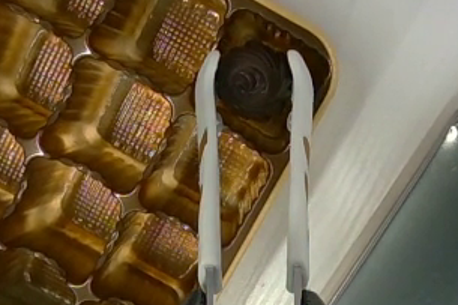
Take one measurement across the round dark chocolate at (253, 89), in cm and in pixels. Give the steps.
Physical span ~ 2.7 cm
Edges: (253, 42), (253, 117)
Span in pixels = 117 - 42 = 75 px
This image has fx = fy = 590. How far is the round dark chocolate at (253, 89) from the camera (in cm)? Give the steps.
Depth = focal length * physical span / span in pixels = 590 * 2.7 / 75 = 21.2 cm
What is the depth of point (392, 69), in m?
0.26
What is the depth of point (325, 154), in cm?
27.3
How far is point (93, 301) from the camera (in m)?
0.27
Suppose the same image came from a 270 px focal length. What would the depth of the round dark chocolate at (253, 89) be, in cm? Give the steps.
Depth = focal length * physical span / span in pixels = 270 * 2.7 / 75 = 9.7 cm
